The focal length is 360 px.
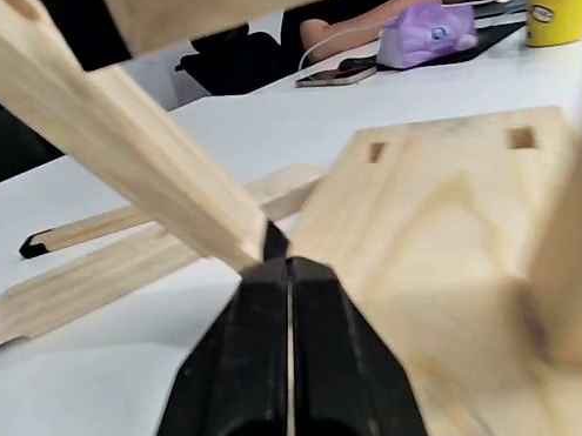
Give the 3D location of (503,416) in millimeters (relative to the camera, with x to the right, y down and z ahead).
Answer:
(52, 48, 85)

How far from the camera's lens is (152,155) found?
0.119 metres

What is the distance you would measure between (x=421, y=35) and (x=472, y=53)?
0.081 metres

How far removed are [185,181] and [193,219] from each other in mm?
14

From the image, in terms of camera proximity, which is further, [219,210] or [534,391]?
[219,210]

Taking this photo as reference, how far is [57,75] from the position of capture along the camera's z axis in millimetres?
103

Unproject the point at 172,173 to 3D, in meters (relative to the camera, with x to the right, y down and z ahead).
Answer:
(-0.041, -0.015, 0.123)

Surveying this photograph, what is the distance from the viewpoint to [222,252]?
0.458 feet

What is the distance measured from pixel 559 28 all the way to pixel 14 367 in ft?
2.160

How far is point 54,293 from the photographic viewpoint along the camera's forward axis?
8.09 inches

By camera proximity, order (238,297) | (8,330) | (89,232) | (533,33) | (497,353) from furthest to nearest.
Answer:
1. (533,33)
2. (89,232)
3. (8,330)
4. (497,353)
5. (238,297)

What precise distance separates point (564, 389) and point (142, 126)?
0.462ft

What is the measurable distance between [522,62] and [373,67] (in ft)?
0.734

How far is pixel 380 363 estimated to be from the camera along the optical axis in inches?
2.45

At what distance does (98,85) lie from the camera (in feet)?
0.357

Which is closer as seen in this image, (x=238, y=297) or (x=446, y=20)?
(x=238, y=297)

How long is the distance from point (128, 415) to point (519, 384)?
13.9cm

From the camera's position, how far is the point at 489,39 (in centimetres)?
62.3

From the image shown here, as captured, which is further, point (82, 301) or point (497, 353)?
point (82, 301)

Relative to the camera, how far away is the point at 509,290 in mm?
115

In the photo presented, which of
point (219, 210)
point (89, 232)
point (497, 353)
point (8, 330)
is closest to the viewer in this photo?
point (497, 353)

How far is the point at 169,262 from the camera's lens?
0.225 metres

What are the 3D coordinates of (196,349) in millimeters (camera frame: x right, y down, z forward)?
(-18, 25, 65)
